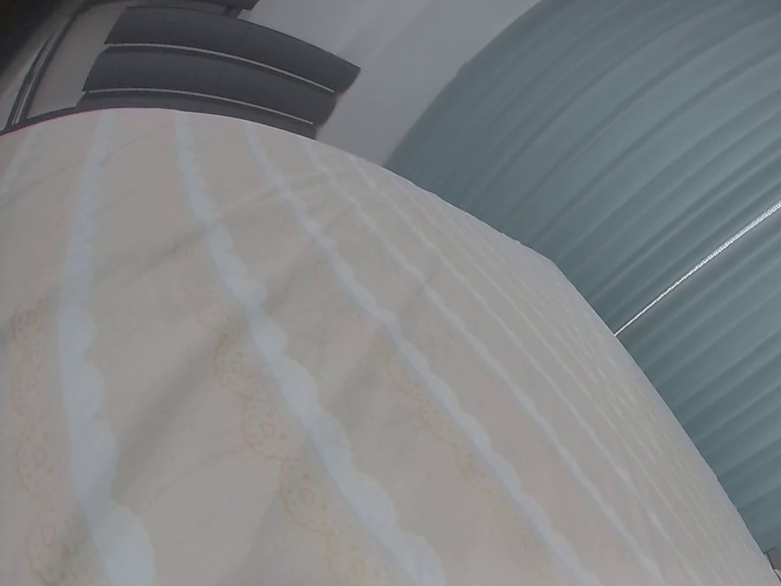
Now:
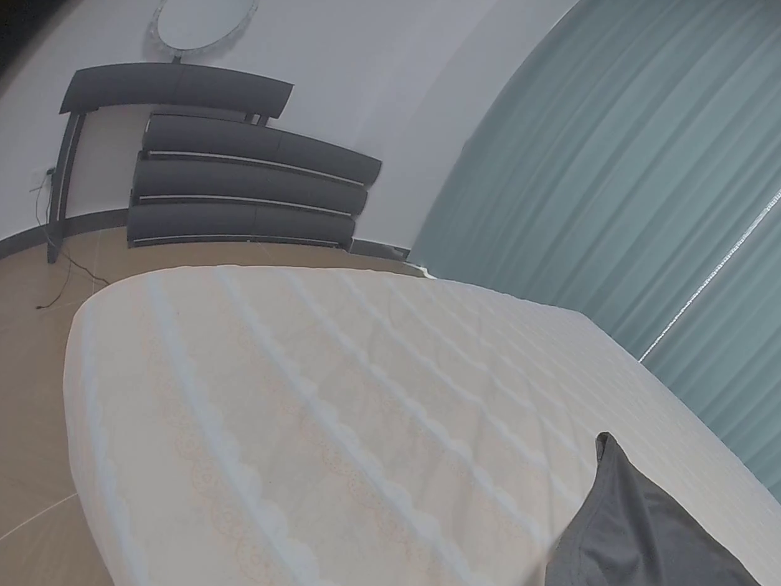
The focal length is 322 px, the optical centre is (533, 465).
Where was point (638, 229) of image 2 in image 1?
[642, 181]
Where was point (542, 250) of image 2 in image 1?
[524, 188]
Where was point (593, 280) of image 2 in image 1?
[577, 231]
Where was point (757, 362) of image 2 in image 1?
[754, 361]
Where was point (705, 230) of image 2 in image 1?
[721, 197]
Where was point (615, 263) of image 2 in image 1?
[607, 214]
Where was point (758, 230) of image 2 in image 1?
out of view
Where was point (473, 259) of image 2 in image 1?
[443, 190]
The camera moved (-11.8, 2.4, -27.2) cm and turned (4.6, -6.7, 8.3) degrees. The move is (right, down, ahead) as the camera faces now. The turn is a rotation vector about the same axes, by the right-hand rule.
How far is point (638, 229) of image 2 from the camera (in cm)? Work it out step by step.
Same point in image 1: (642, 181)
Lens distortion: too large to triangulate
Depth by eye ≈ 131.9 cm
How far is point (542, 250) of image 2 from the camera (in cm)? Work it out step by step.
Same point in image 1: (524, 188)
Lens distortion: too large to triangulate
Depth by eye ≈ 154.8 cm
